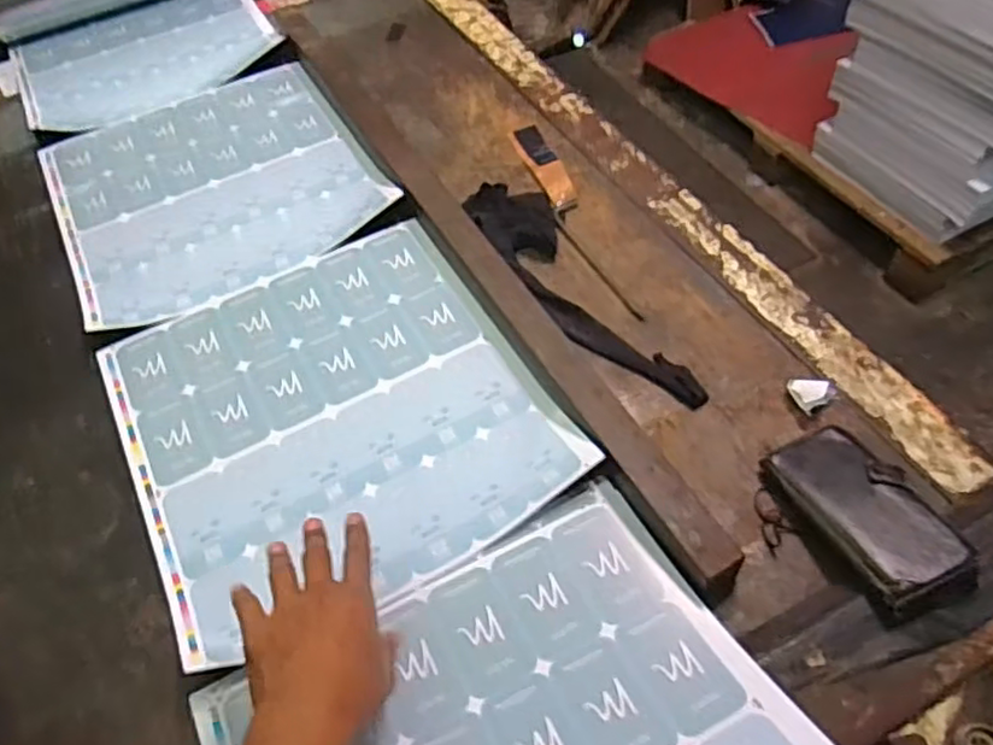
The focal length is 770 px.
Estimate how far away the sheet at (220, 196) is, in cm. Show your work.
Edge pixels: (80, 306), (402, 193)
Actual span ≈ 41.2 cm
Span in pixels = √((402 − 80)² + (306 − 193)²) = 341 px
Depth = focal length × actual span ÷ span in pixels = 770 × 41.2 ÷ 341 = 93.0 cm
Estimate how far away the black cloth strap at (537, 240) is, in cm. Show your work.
Edge pixels: (499, 182), (686, 406)
Actual span ≈ 29.5 cm
Span in pixels = √((686 − 499)² + (406 − 182)²) = 292 px
Depth = focal length × actual span ÷ span in pixels = 770 × 29.5 ÷ 292 = 77.8 cm
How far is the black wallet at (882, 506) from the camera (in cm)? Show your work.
Edge pixels: (801, 436), (940, 588)
Actual span ≈ 16.0 cm
Span in pixels = √((940 − 801)² + (588 − 436)²) = 206 px
Depth = focal length × actual span ÷ span in pixels = 770 × 16.0 ÷ 206 = 59.8 cm
